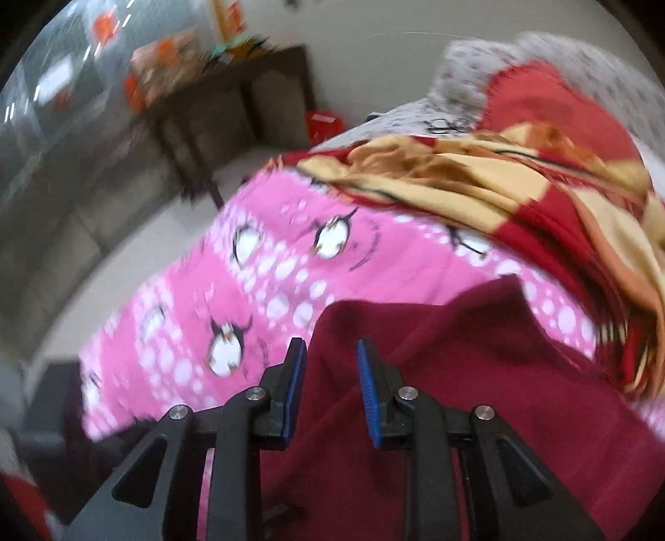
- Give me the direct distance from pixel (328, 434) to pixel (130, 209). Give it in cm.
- roughly 231.7 centimeters
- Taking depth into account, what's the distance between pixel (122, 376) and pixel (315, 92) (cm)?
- roughly 168.8 centimeters
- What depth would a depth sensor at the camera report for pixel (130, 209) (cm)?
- roughly 157.4 centimeters
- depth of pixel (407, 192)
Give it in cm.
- roughly 20.3 centimeters
